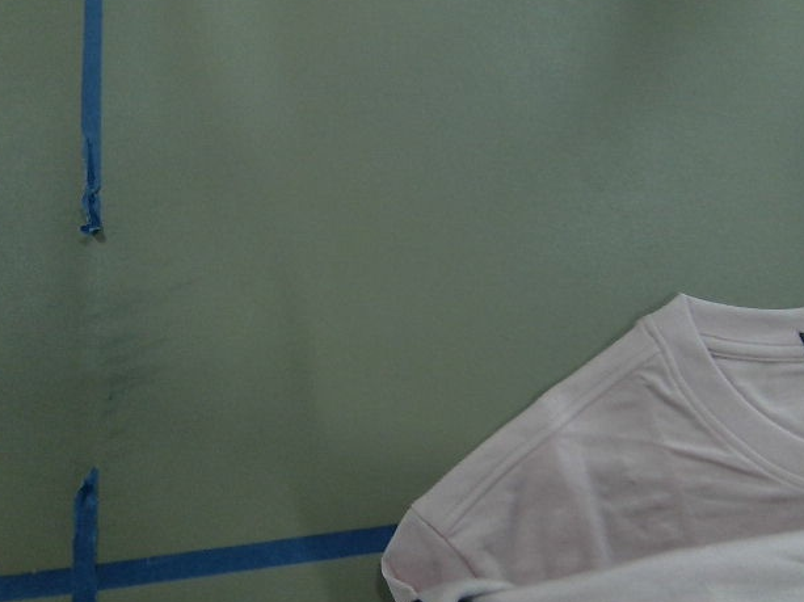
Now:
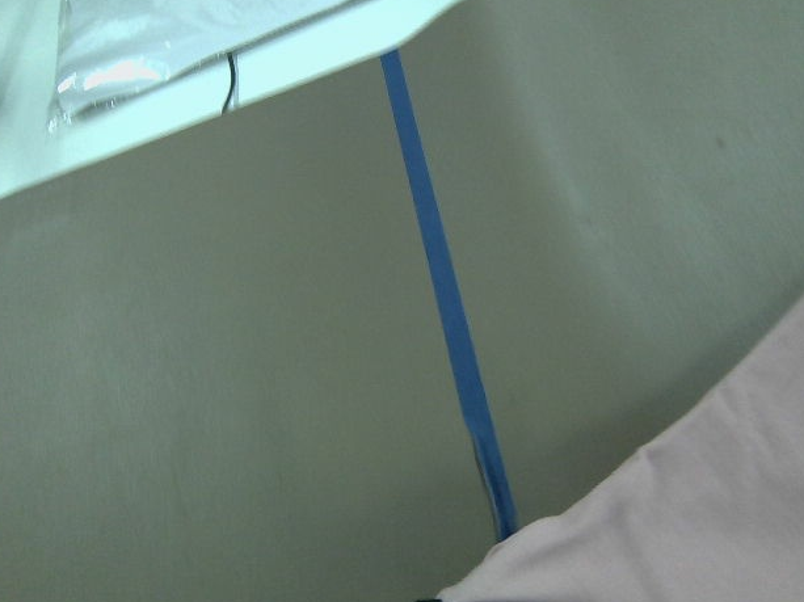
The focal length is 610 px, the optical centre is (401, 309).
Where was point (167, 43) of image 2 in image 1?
out of view
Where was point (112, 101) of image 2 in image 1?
out of view
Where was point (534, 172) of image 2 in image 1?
out of view
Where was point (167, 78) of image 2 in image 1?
out of view
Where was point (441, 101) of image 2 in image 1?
out of view
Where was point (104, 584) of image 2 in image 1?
out of view
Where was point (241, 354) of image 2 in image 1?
out of view
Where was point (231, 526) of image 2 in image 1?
out of view
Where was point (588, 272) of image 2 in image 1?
[202, 54]
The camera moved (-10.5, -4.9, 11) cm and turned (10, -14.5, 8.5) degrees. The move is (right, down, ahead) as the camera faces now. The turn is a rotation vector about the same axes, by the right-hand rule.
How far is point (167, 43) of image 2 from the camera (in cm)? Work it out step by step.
Same point in image 1: out of view, so can't triangulate
Depth by eye ≈ 55.1 cm
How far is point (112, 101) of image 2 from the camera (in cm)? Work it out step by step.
Same point in image 1: out of view, so can't triangulate
Depth by eye ≈ 54.6 cm
